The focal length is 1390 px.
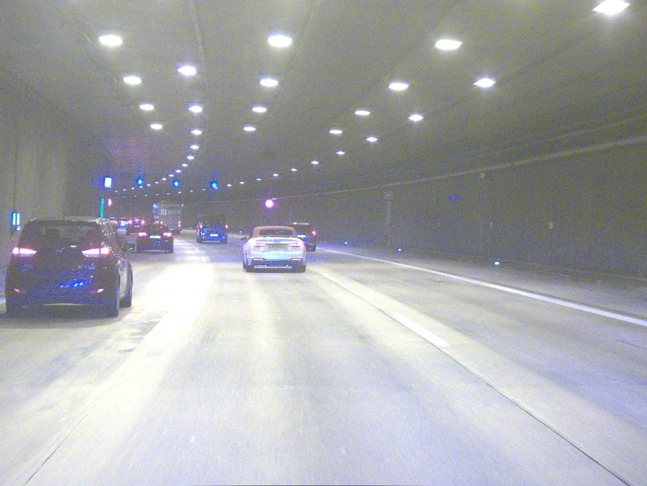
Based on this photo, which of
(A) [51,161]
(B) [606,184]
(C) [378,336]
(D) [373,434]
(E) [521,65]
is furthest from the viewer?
(A) [51,161]

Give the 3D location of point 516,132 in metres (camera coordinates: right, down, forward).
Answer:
(6.90, -3.94, 49.74)

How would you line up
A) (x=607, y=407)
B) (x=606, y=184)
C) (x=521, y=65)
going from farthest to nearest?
(x=606, y=184)
(x=521, y=65)
(x=607, y=407)

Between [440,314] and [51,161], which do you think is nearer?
[440,314]

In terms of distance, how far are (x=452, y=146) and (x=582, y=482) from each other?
51460 mm

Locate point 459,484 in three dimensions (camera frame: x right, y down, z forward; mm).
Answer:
(804, 1418, 8235)

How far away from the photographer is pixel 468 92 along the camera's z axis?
1434 inches

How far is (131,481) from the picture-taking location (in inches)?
321

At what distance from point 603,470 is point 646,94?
27.3 m

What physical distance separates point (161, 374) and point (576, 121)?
30451mm

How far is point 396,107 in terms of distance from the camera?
41785mm

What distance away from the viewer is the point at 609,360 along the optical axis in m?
15.5

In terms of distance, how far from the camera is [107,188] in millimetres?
67301

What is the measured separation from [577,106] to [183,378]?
1073 inches

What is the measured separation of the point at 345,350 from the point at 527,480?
27.2 ft

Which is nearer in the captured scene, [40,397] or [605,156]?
[40,397]

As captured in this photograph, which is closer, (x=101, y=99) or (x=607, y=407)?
(x=607, y=407)

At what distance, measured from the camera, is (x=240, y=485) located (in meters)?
8.09

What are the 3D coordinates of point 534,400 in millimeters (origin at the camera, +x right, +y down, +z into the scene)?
(1824, 1346, 12002)

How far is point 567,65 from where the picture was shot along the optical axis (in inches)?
1153

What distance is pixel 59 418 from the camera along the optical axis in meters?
10.7

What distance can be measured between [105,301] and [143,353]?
465 centimetres

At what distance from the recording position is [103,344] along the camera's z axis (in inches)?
673
